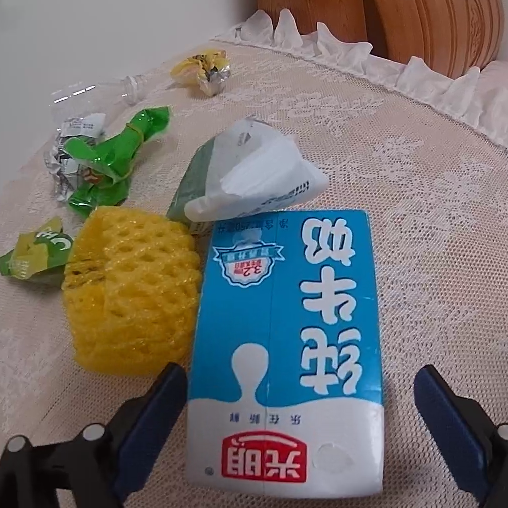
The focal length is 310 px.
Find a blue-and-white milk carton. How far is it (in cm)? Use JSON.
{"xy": [288, 349], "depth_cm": 9.6}
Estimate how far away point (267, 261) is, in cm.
11.0
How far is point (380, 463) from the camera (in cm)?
8.0
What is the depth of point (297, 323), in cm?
10.0
